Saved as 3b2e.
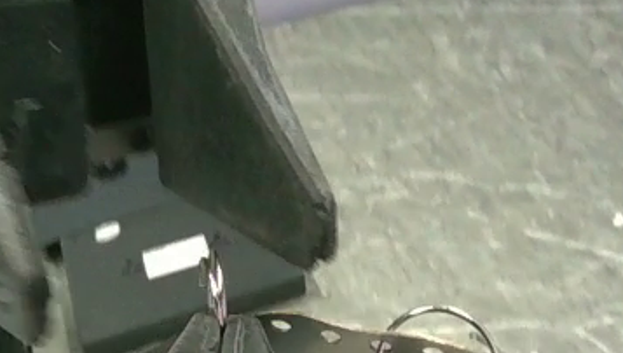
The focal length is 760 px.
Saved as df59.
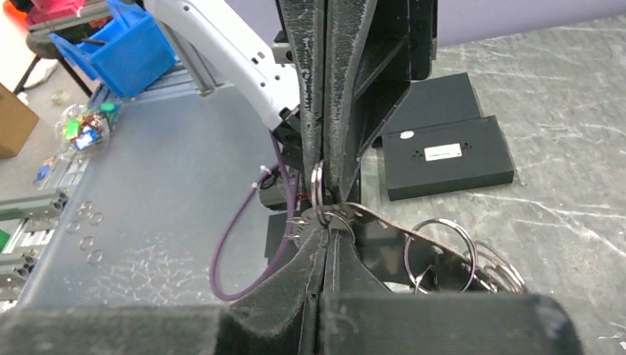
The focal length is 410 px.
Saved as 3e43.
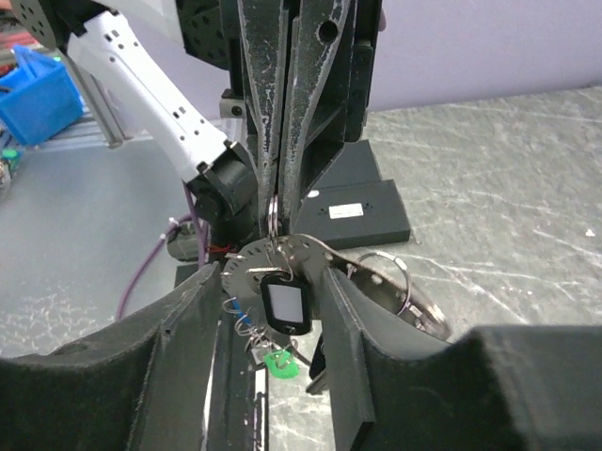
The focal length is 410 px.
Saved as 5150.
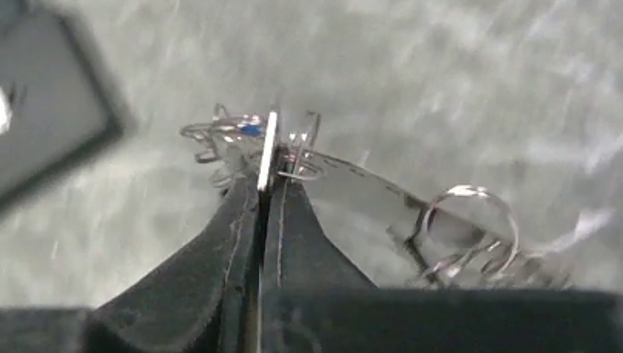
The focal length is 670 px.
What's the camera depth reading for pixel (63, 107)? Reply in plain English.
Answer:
I'd say 42.1 cm.
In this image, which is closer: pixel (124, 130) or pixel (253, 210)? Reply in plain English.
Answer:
Pixel (253, 210) is closer to the camera.
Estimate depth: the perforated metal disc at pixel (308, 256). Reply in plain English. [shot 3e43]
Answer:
15.7 cm, roughly.
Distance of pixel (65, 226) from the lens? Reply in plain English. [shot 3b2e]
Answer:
I'd estimate 55.7 cm.
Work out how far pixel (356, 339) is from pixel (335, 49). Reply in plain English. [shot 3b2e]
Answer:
My estimate is 31.2 cm.
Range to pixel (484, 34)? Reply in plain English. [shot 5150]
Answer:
I'd estimate 41.2 cm.
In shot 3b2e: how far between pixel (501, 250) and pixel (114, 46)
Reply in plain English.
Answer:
approx 41.9 cm
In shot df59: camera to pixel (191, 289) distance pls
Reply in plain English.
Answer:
54.4 cm, roughly.
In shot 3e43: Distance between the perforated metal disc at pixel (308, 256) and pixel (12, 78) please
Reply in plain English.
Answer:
The distance is about 105.4 cm.
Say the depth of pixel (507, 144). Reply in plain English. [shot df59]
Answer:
54.1 cm.
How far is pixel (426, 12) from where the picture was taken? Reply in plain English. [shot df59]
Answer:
Somewhere near 16.8 cm.
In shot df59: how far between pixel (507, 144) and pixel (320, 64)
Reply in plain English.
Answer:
~47.9 cm
